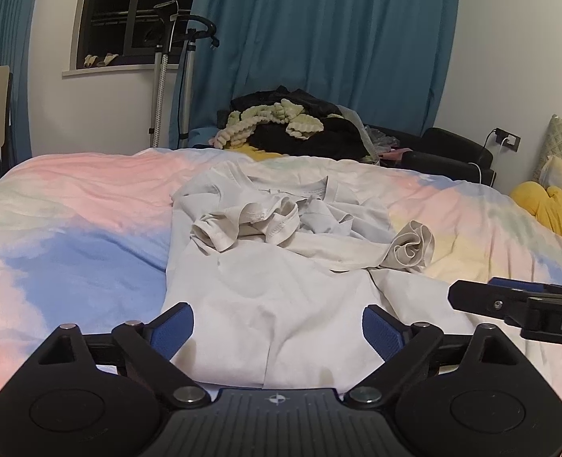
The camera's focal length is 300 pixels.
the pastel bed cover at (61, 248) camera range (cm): 29.2
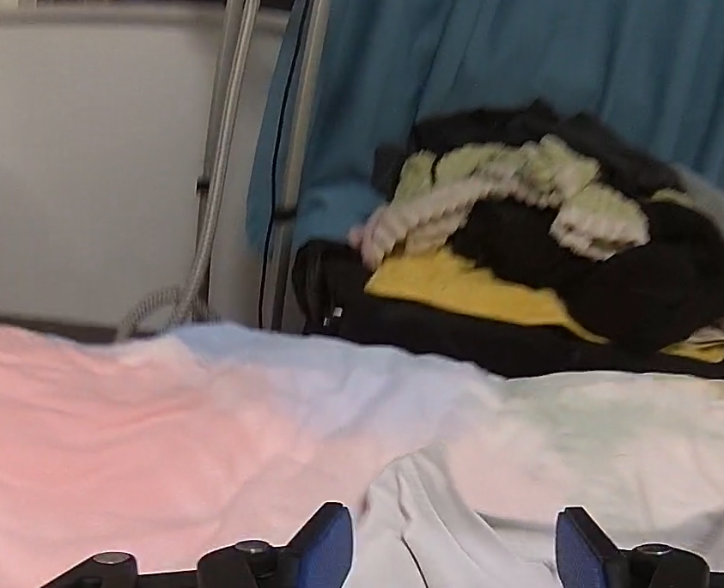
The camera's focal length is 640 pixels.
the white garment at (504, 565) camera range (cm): 29.8
